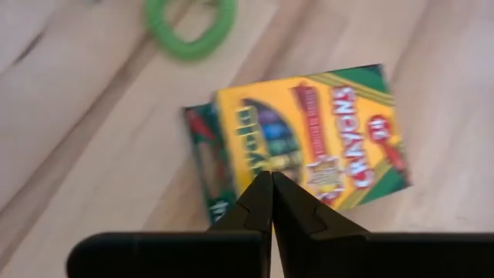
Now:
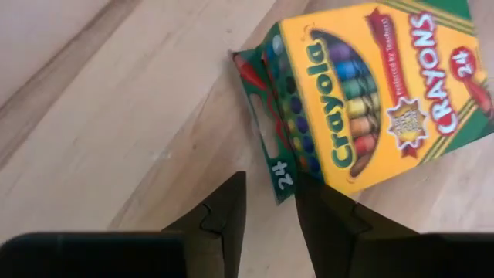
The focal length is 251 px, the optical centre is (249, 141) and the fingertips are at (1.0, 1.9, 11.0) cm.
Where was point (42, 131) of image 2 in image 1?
[61, 196]
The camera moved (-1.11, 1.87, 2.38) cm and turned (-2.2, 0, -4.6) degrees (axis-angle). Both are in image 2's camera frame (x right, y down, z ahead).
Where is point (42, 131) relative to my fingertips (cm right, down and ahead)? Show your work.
Same point in image 1: (61, 196)
Lens distortion: small
Corrected for the turn = (61, 196) rotated by (2.2, 0, 4.6) degrees = (59, 171)
Disparity in y = 171 - 131 = 40 px
Pixels from centre = 171 - 141 = 30 px
Depth = (focal length * move down - pixels from centre * move ahead) / disparity = (251 * 1.87 - 30 * 2.38) / 40 = (469.37 - 71.4) / 40 = 397.97 / 40 = 9.9 cm
Right of the camera = (x - centre x) * depth / focal length = (42 - 249) * 9.9 / 251 = -8.2 cm
Down from the camera = (y - centre y) * depth / focal length = (131 - 141) * 9.9 / 251 = -0.4 cm
Offset = (right, down, depth) - fingertips = (-8.2, -0.4, 9.9) - (1.0, 1.9, 11.0) = (-9.2, -2.3, -1.1) cm
Is that point where the fingertips would close? no
